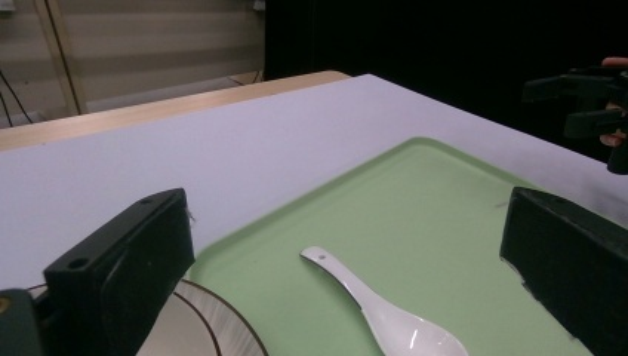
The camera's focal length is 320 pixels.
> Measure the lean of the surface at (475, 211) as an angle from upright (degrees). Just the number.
89
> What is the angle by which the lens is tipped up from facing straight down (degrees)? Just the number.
56
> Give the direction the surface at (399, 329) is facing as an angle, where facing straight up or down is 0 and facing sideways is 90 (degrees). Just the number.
1
